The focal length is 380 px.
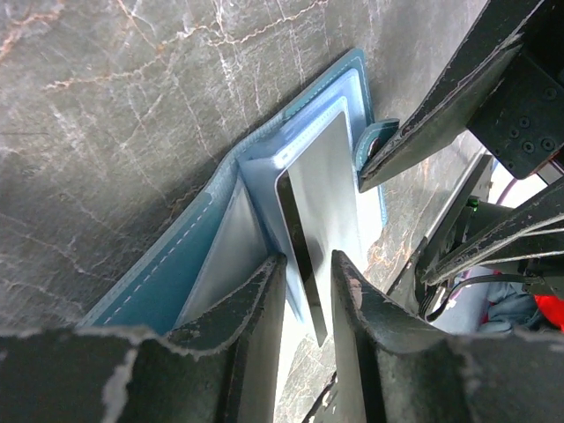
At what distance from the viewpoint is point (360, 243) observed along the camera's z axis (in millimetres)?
187

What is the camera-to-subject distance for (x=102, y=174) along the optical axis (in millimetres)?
93

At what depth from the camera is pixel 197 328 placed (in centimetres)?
7.9

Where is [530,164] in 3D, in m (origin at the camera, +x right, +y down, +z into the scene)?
(0.120, -0.023, 0.176)

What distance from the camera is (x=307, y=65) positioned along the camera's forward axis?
142 mm

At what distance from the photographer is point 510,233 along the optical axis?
5.32 inches

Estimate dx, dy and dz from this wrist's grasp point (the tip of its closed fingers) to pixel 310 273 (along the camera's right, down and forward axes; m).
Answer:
(0.003, 0.006, 0.006)

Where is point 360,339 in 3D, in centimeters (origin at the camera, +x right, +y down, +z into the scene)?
(1.4, 2.3, 6.7)

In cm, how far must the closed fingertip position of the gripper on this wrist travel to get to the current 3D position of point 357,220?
4.2

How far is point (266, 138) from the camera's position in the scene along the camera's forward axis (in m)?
0.129

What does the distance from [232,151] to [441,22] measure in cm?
18.8

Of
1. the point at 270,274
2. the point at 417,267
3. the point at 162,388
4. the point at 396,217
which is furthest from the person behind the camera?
the point at 417,267

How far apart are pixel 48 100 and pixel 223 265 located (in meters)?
0.069

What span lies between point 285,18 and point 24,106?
3.30 inches

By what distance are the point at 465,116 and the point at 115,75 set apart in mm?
150

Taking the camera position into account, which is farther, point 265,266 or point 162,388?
point 265,266

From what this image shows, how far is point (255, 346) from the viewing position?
0.254 feet

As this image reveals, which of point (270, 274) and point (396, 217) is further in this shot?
point (396, 217)

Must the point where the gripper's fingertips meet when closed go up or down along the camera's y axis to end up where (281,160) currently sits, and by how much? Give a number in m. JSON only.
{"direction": "up", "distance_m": 0.035}

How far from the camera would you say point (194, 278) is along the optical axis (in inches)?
4.75

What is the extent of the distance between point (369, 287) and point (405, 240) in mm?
183

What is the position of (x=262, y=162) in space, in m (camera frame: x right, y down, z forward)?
(-0.006, -0.015, 0.121)

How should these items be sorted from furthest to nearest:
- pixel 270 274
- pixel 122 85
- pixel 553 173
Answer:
pixel 553 173, pixel 270 274, pixel 122 85

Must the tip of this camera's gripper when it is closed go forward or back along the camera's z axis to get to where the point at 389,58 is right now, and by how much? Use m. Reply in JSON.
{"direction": "forward", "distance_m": 0.040}

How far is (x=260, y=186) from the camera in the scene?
12.7 cm

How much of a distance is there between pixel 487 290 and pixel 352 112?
26.06 inches

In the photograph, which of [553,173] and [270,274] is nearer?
[270,274]
